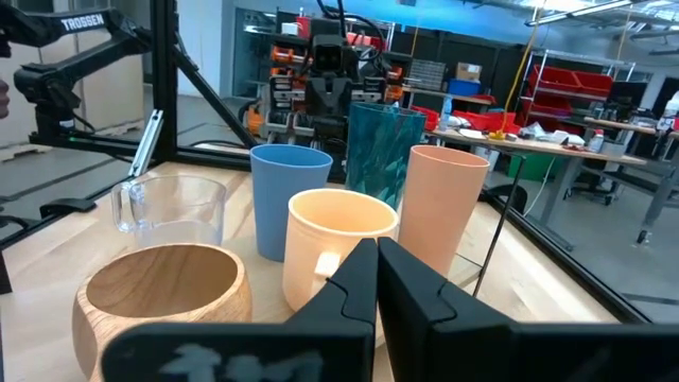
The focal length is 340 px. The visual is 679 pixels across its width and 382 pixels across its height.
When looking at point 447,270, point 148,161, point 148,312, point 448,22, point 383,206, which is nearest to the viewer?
point 148,312

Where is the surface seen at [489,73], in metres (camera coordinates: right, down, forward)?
(1.950, -1.566, 4.494)

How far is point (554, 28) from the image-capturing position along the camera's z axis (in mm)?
4605

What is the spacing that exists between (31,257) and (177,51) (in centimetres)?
45.2

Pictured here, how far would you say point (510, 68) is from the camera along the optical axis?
4.51 meters

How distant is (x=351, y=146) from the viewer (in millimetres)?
407

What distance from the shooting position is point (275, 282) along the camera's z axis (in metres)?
0.32

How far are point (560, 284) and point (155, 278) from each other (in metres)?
0.50

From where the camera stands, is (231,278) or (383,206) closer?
(231,278)

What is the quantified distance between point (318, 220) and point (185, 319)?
147 millimetres

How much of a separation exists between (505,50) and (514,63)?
202 mm

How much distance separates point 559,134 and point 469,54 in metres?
2.25

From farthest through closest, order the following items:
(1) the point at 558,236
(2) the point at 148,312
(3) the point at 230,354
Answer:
(1) the point at 558,236 > (2) the point at 148,312 > (3) the point at 230,354

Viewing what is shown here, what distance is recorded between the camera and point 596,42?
4645 millimetres

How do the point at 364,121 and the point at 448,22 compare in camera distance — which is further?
the point at 448,22

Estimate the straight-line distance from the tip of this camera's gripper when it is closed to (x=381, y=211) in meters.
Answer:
0.18

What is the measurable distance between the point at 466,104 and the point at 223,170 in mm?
4124

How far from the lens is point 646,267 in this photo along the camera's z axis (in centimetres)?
255.1

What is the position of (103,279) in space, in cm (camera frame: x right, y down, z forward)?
(-13.9, 5.0, 19.9)

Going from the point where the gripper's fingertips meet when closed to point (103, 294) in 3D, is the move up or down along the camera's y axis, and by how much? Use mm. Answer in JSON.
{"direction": "down", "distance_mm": 40}

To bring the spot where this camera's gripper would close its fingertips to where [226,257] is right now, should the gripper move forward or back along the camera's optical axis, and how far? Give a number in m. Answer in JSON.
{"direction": "forward", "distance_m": 0.123}

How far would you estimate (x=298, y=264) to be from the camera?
0.26 metres

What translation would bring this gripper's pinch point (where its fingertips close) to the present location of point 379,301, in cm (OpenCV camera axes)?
(-0.1, 1.0, -1.9)

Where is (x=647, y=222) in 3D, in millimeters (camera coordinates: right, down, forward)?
(2650, 254, 2944)

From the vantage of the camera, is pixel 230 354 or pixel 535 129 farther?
pixel 535 129

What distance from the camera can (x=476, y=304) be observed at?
0.208ft

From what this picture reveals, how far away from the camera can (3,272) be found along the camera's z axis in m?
0.25
